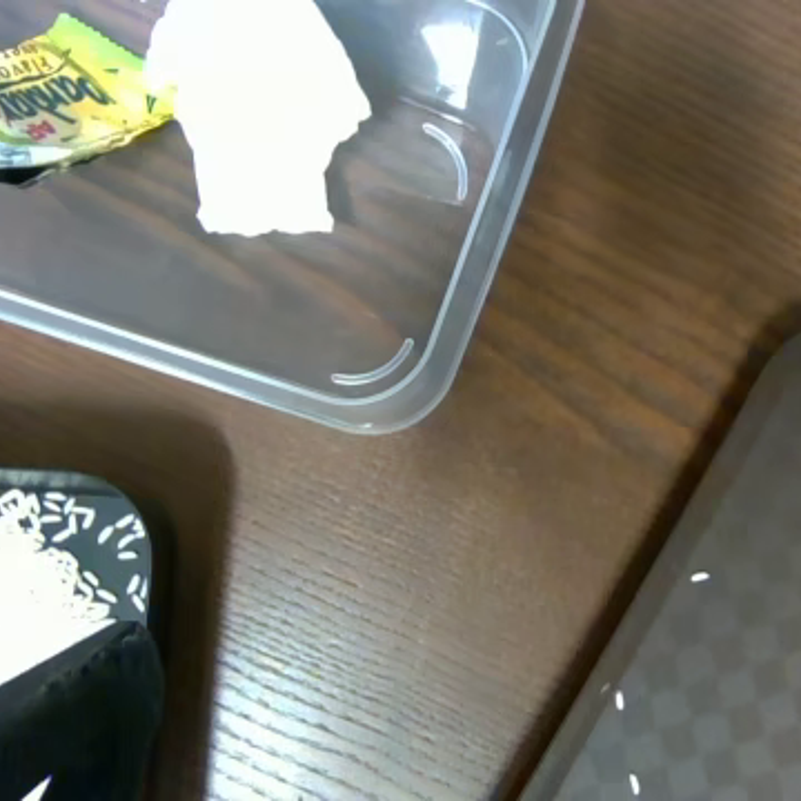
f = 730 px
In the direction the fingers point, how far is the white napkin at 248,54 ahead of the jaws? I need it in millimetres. 174
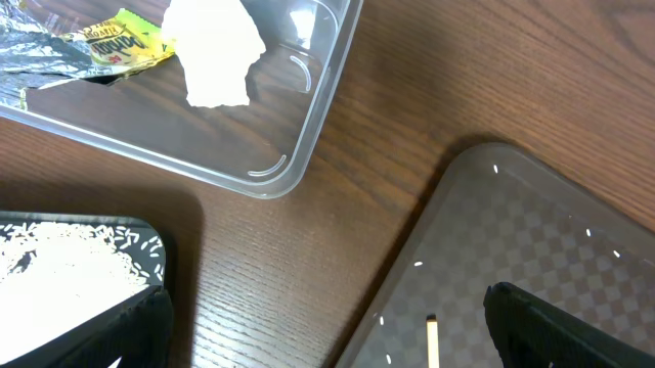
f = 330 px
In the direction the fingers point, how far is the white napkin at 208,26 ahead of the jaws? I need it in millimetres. 174
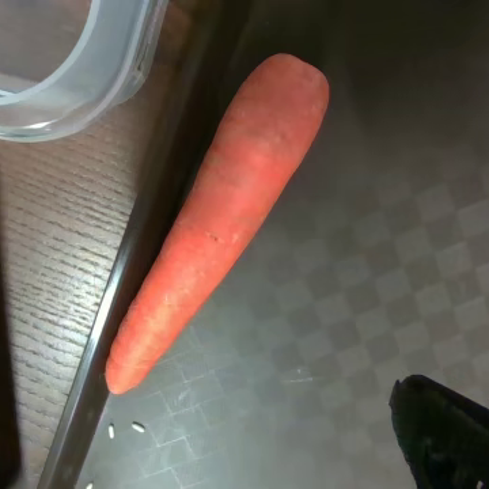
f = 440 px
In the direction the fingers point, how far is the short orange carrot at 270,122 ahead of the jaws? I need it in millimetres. 67
